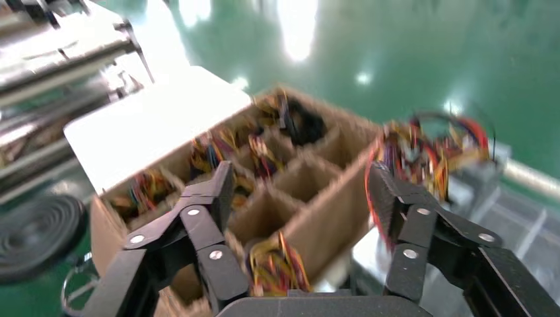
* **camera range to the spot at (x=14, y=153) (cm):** 137
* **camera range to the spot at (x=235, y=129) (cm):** 51
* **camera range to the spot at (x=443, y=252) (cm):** 10
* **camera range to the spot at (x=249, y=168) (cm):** 47
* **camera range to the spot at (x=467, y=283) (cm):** 10
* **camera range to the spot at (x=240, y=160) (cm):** 46
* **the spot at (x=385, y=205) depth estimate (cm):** 13
